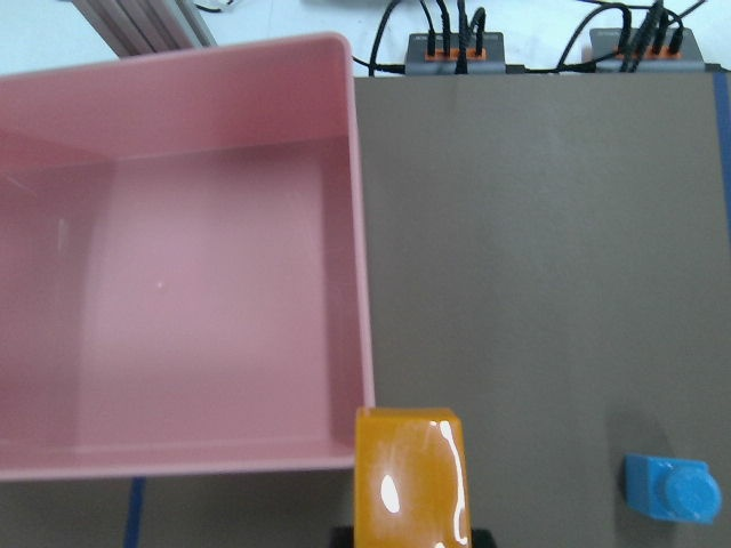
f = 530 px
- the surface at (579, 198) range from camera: 14.8 in
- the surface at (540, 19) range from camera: 21.5 in
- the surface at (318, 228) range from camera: 15.3 in
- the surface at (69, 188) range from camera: 16.7 in
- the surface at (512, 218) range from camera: 14.8 in
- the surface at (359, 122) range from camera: 16.2 in
